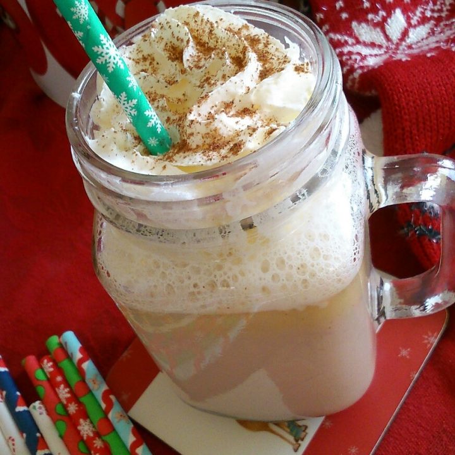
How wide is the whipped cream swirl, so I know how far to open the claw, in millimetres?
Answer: About 59 millimeters.
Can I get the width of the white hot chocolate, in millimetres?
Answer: About 73 millimeters.
